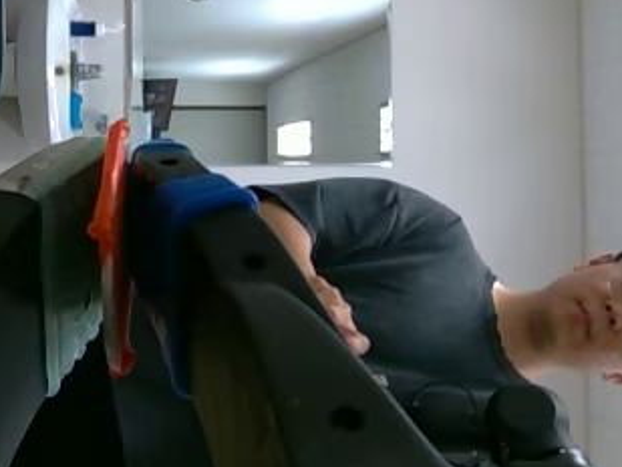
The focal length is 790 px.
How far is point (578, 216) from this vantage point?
9.788 feet

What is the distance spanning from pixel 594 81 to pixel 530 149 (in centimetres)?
32.0

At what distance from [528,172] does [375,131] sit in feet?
1.827

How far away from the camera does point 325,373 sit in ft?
0.237

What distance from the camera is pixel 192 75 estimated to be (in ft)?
10.813

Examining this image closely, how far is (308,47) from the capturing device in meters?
3.163

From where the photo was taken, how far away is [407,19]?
9.247 ft

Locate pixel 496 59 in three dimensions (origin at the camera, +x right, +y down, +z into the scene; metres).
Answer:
(0.658, -0.627, 2.887)

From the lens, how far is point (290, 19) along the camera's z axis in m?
2.894

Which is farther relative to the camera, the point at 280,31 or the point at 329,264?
the point at 280,31

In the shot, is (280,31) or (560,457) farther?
(280,31)

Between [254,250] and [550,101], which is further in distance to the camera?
[550,101]

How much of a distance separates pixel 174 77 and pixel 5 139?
102.4 centimetres

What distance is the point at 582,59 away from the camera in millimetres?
2924

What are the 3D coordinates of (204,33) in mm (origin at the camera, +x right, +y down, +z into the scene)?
(-408, -771, 2966)

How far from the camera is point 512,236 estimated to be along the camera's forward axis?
2948 millimetres

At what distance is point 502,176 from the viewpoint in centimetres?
292.4

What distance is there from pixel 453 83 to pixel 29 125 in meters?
1.493

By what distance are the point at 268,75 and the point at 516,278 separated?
1.291 m

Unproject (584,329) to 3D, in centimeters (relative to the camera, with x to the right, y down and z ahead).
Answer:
(36.5, 12.6, 114.0)

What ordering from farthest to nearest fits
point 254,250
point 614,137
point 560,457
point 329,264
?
point 614,137 → point 329,264 → point 560,457 → point 254,250

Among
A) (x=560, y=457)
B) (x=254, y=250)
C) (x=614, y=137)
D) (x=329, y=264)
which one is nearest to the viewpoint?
(x=254, y=250)

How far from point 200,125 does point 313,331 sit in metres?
3.323
